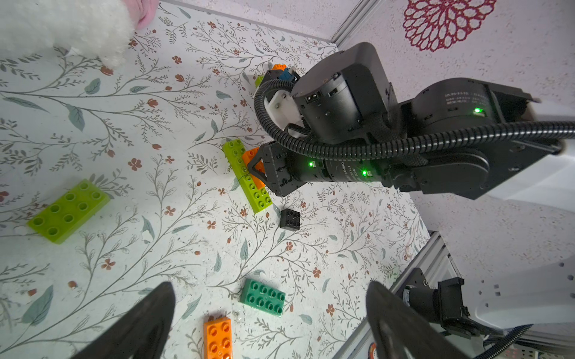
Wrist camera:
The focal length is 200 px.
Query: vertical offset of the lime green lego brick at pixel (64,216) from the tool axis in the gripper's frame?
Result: Down by 46 millimeters
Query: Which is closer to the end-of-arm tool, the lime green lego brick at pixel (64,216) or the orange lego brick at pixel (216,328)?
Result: The orange lego brick
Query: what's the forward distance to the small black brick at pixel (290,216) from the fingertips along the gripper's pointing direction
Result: Around 238 millimeters
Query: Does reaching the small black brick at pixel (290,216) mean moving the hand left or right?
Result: Right
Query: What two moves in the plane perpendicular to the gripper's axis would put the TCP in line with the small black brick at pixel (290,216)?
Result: Right by 31 millimeters, down by 138 millimeters
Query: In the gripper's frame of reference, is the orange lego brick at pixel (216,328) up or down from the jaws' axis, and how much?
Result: Down by 188 millimeters
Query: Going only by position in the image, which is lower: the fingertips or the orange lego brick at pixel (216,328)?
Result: The orange lego brick at pixel (216,328)
